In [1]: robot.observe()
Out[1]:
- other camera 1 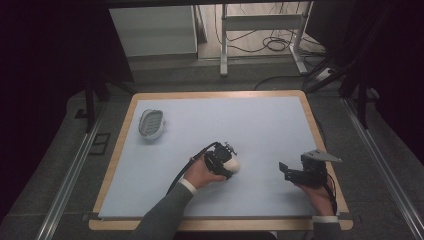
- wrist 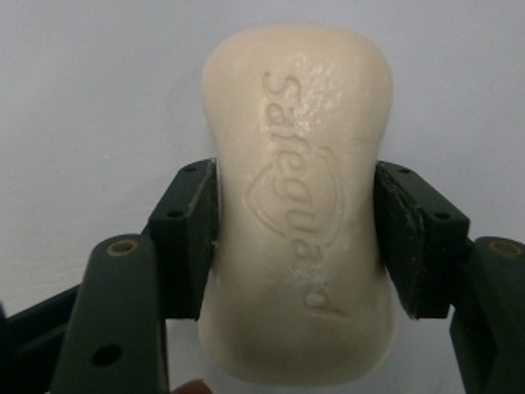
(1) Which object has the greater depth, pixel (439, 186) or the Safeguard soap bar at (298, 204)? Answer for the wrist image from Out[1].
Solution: pixel (439, 186)
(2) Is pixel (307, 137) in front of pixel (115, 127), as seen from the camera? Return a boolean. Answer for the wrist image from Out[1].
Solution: true
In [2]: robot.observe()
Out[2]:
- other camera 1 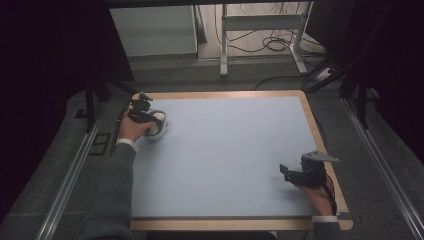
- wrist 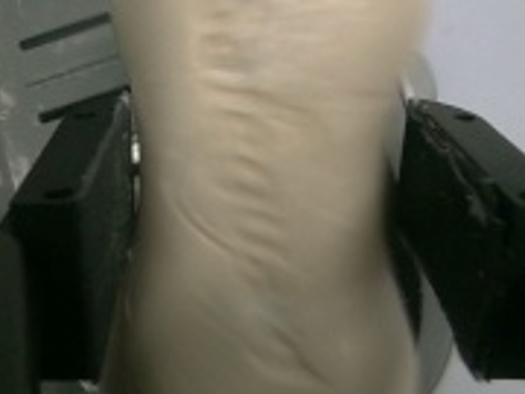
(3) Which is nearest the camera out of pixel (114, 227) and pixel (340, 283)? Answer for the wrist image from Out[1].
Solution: pixel (340, 283)
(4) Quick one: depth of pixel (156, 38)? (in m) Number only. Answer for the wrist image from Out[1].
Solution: 0.117
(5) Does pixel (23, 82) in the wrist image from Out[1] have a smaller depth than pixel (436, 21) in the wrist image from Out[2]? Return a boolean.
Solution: true
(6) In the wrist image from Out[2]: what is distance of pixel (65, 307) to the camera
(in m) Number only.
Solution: 0.077
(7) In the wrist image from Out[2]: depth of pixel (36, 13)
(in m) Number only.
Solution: 0.100
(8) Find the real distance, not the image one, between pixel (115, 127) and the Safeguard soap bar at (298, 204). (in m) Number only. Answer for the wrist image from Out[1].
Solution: 0.072
